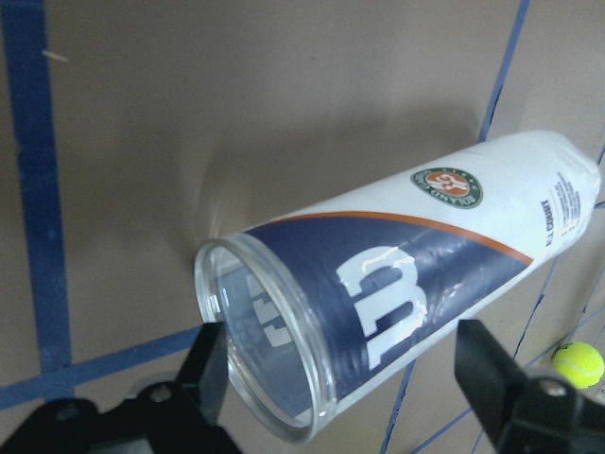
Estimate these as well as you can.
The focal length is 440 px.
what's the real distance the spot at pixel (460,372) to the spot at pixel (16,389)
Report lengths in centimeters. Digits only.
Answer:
15.1
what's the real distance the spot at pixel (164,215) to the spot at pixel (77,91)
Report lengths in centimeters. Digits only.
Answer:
5.1
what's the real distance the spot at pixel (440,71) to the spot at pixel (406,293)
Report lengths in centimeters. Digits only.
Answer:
13.4
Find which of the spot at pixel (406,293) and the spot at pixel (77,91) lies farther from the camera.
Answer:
spot at pixel (406,293)
